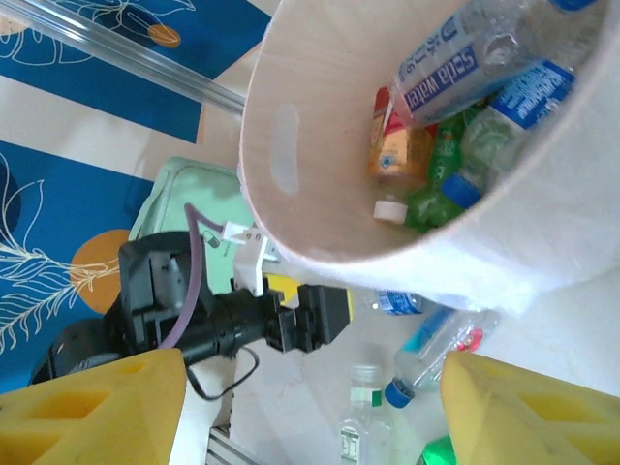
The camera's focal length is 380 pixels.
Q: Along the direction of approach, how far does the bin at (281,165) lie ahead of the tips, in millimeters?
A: 247 mm
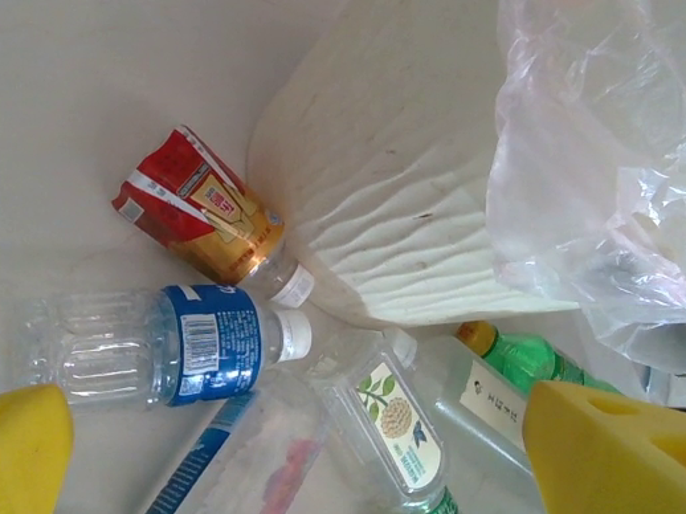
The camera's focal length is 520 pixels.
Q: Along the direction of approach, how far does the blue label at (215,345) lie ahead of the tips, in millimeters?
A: 142 mm
